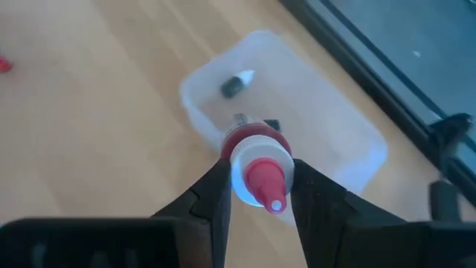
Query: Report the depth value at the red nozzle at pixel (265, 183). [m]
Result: Roughly 0.08m
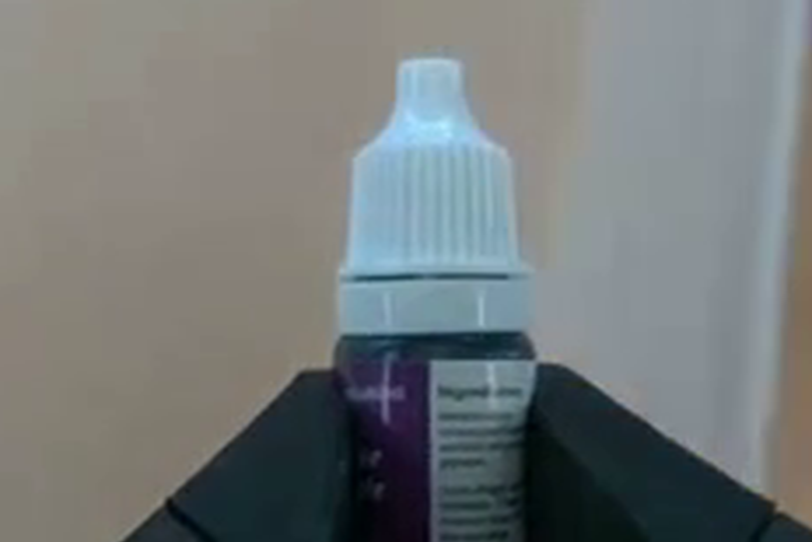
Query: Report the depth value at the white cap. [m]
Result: Roughly 0.10m
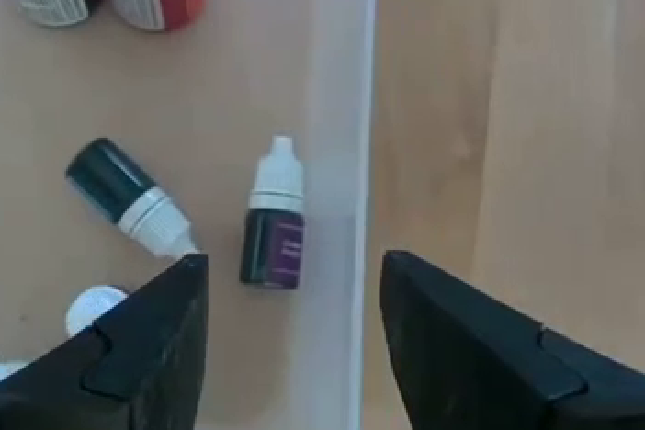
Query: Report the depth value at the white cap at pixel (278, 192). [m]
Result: Roughly 0.19m
